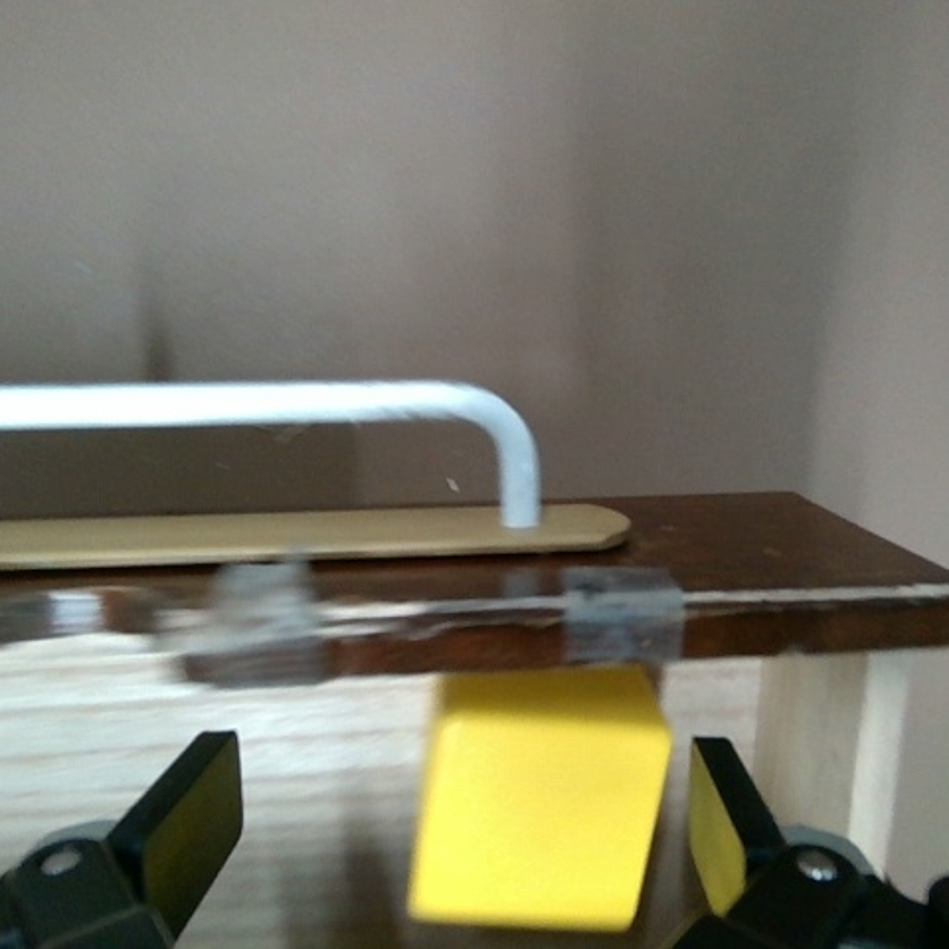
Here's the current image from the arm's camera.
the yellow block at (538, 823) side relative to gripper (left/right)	right
